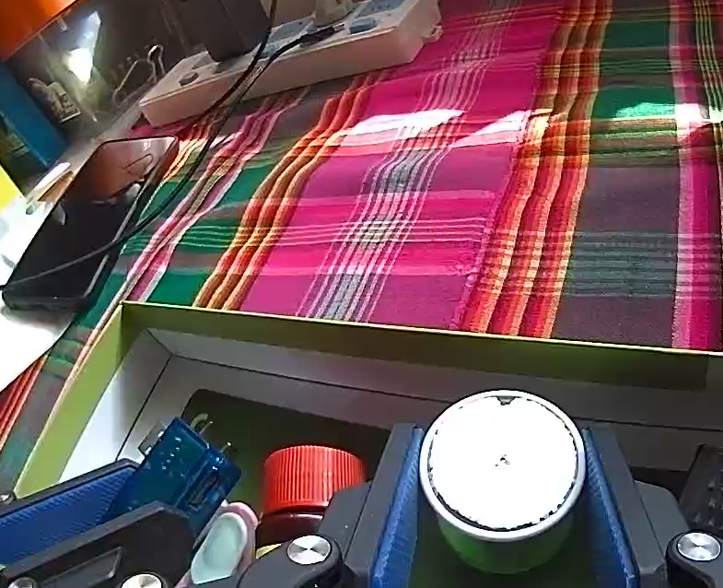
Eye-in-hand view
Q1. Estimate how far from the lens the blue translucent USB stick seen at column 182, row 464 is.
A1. Around 14.3cm.

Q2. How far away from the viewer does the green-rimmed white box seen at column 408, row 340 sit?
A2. Around 14.2cm.

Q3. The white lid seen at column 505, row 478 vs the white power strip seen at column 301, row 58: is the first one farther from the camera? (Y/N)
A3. N.

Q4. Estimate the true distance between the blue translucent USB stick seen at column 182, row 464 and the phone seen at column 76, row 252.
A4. Around 22.5cm.

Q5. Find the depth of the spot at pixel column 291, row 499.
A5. Around 12.8cm.

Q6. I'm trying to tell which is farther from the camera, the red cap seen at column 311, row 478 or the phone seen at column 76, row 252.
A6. The phone.

